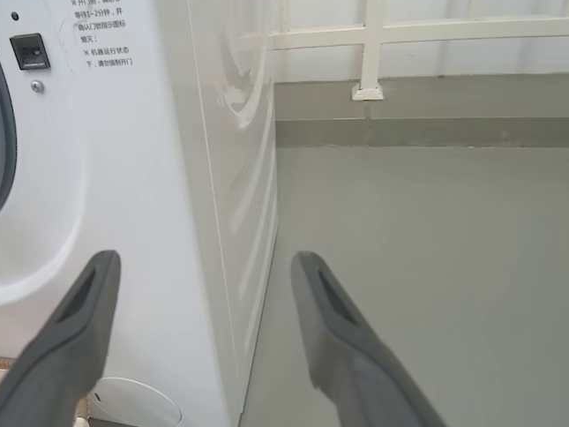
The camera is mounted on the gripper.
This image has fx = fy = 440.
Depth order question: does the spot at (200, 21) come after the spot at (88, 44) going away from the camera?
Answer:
Yep.
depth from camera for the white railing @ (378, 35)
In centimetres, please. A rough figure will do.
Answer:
89
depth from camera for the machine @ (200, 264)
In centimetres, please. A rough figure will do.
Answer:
31
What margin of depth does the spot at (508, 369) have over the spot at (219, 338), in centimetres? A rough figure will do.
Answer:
20
